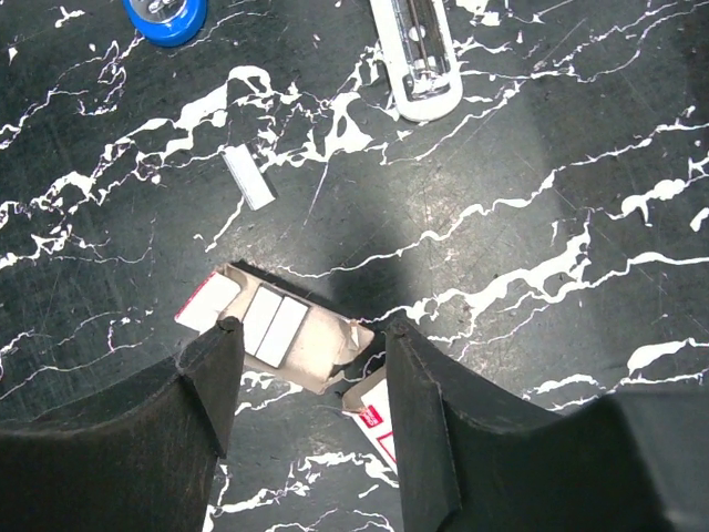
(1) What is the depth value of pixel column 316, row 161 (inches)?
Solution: 9.0 inches.
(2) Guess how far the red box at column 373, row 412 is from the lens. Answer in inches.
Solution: 8.3 inches.
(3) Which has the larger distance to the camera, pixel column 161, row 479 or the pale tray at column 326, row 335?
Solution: The pale tray at column 326, row 335.
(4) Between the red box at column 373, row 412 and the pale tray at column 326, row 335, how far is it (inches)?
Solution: 1.7 inches.
